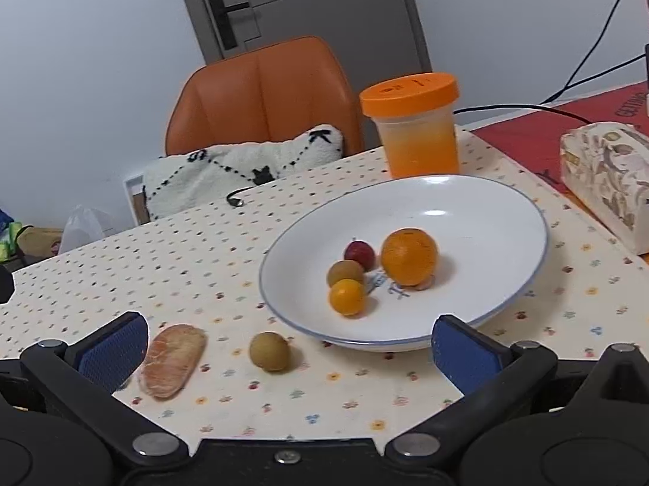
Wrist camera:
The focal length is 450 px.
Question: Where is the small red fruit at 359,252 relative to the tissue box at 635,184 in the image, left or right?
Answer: Left

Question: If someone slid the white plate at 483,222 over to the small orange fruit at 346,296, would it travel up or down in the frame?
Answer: Down

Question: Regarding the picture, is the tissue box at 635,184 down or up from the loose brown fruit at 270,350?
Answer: Up

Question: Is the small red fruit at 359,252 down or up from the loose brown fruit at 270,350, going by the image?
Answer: Up

